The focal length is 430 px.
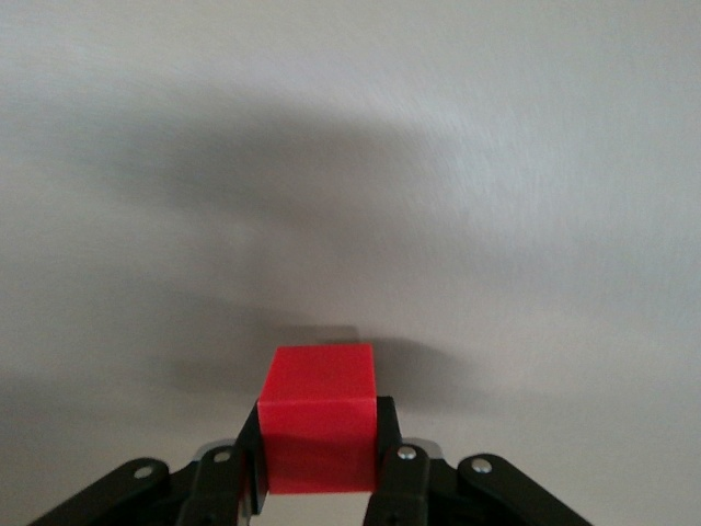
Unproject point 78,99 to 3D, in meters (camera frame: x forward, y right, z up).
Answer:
(0.148, -0.097, 0.059)

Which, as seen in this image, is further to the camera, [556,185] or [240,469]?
[556,185]

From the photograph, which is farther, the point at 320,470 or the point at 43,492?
the point at 43,492

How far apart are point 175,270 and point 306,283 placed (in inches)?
1.99

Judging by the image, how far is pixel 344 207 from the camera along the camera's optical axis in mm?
156

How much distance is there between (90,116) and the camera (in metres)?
0.15

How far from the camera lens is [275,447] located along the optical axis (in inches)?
4.92

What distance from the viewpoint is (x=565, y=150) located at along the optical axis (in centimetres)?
14.9

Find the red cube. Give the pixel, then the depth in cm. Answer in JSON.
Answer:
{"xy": [318, 410], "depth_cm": 12.1}

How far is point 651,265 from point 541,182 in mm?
54

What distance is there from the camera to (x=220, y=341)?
0.17 meters

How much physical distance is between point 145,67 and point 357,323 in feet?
0.39

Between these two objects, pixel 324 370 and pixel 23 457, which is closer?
pixel 324 370

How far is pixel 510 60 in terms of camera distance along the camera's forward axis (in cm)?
14.3

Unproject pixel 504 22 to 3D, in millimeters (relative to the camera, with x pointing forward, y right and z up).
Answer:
(140, 50, 81)

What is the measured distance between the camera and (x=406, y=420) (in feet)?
0.58

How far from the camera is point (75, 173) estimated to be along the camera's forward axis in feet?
0.51

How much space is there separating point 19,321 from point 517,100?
20.9 centimetres
